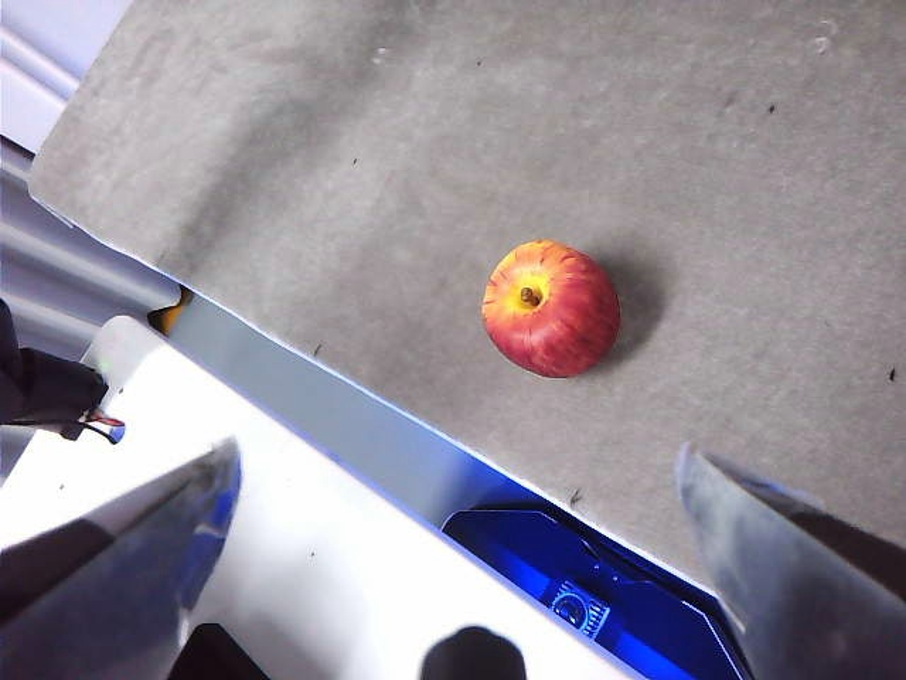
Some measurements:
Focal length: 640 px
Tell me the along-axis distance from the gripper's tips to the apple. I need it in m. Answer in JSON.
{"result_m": 0.188}
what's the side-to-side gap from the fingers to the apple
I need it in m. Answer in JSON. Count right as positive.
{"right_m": 0.045}
